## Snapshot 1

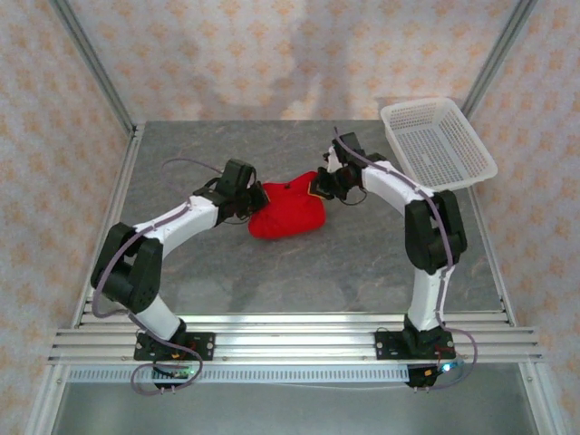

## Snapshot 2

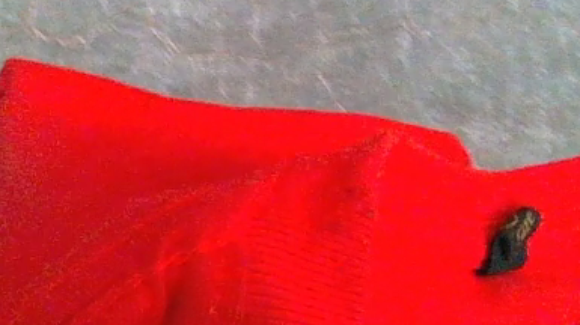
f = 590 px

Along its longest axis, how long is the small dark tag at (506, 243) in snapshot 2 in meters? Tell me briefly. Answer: Lengthwise, the small dark tag at (506, 243) in snapshot 2 comes in at around 0.017m.
